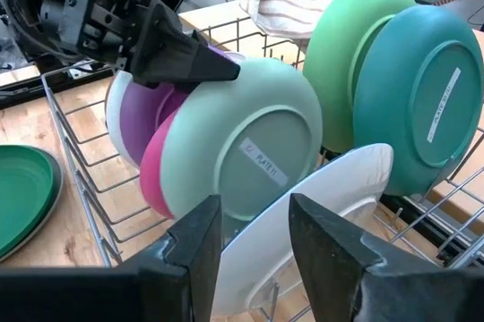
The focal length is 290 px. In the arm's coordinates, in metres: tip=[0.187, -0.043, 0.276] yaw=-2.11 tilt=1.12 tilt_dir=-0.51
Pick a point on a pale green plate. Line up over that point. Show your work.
Pale green plate: pixel (249, 142)
Where the gripper would land: (257, 300)
Gap right in the picture ≈ 0.000 m
Gap up in the picture ≈ 0.122 m
Picture right, in the arm's axes = (cos(yaw), sin(yaw)) = (cos(-2.11), sin(-2.11)) = (-0.513, -0.858)
Picture up, in the arm's axes = (-sin(yaw), cos(yaw)) = (0.858, -0.513)
Move = gap right × picture right + gap up × picture up = 0.000 × (-0.513, -0.858) + 0.122 × (0.858, -0.513) = (0.105, -0.063) m
Goal = tip + move = (0.187, -0.043) + (0.105, -0.063) = (0.292, -0.106) m
Length of the move = √(0.105² + (-0.063)²) = 0.122 m
Already lined up (within 0.02 m)? 0.122 ≥ 0.02, so no
